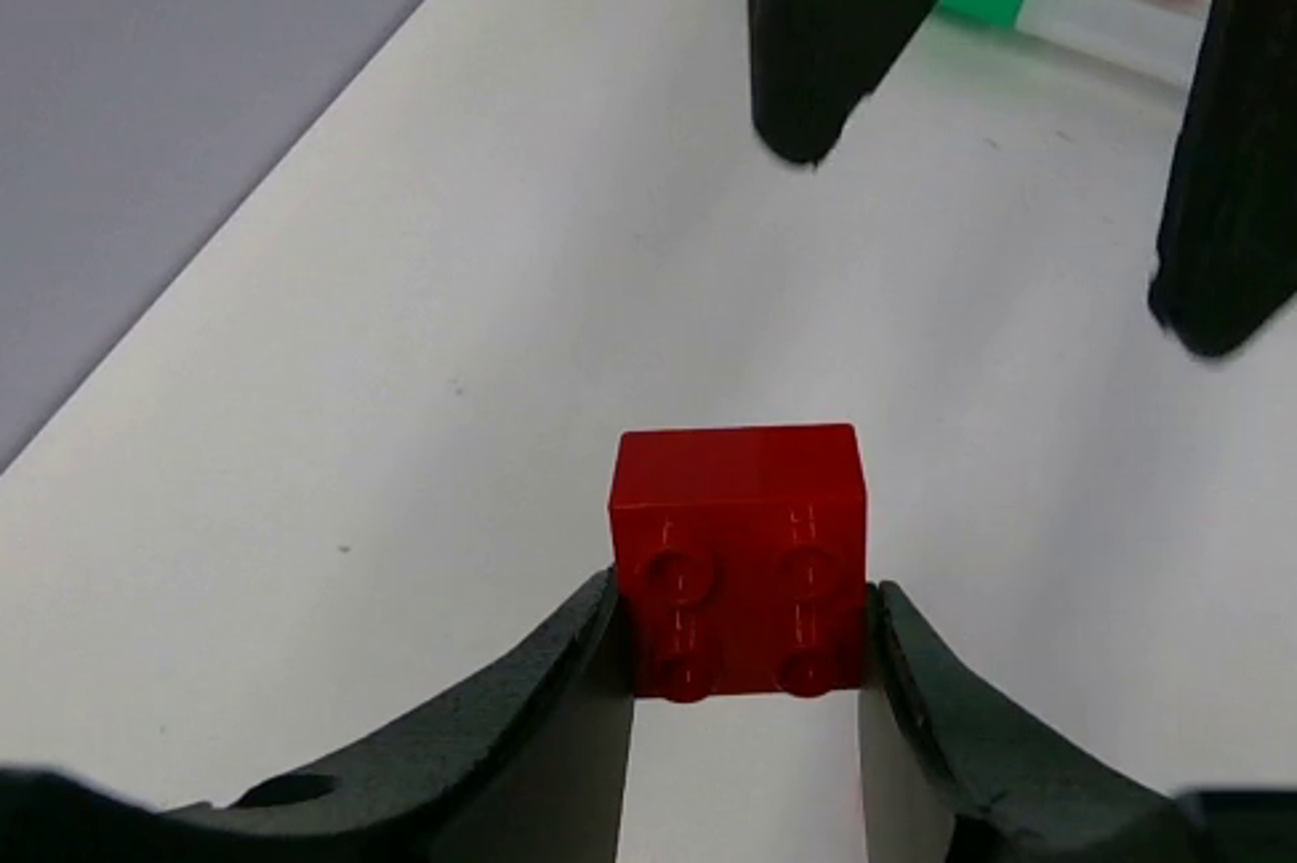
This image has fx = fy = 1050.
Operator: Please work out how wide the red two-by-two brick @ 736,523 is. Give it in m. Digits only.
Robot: 0.031
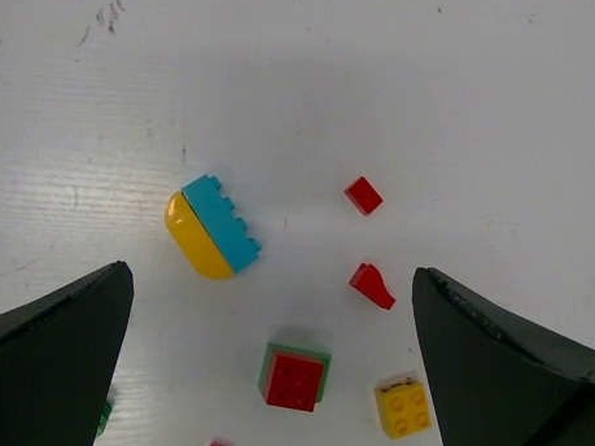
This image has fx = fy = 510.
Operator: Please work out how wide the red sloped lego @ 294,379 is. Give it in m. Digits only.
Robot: 0.033
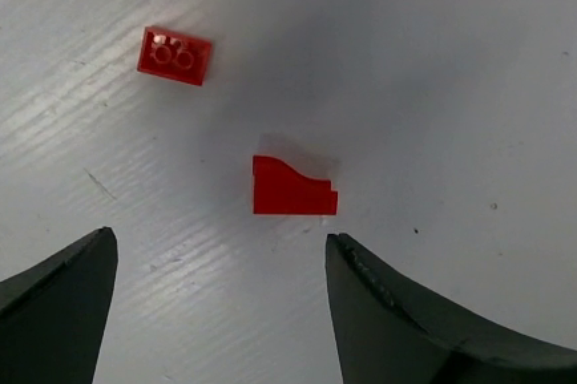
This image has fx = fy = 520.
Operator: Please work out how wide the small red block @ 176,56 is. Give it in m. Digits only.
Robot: 0.017
